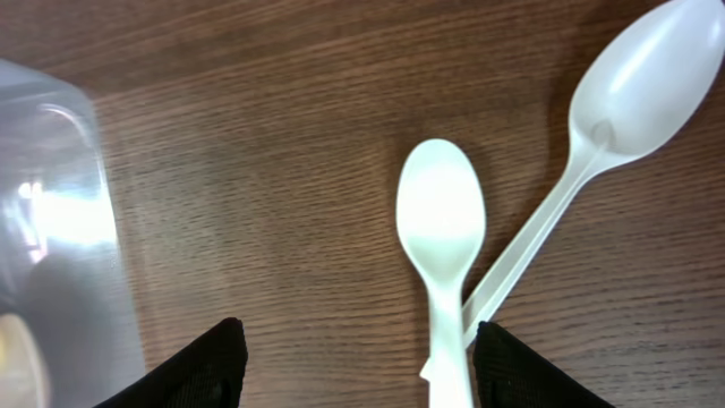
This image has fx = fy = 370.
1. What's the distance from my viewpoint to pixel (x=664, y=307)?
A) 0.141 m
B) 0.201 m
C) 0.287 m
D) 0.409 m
A
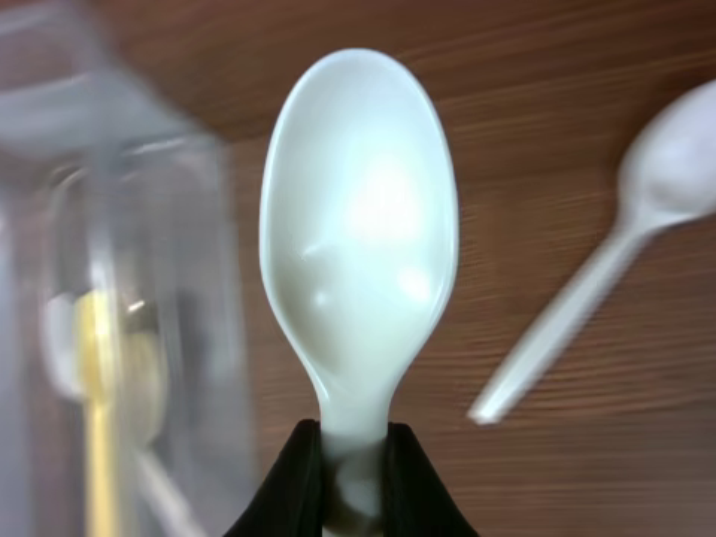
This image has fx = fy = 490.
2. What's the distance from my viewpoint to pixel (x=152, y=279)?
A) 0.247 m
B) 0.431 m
A
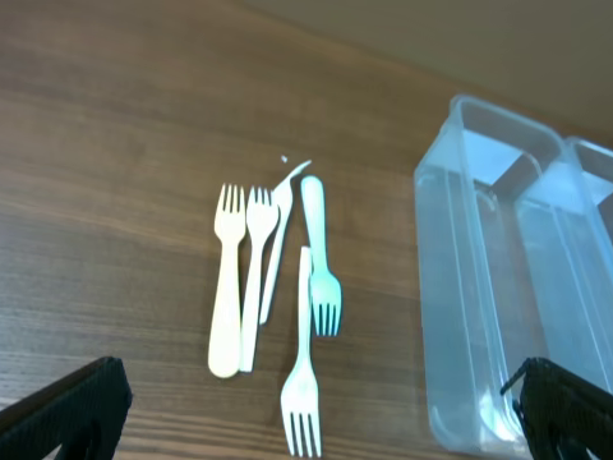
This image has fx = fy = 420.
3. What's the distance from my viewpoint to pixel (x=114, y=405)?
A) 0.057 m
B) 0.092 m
B
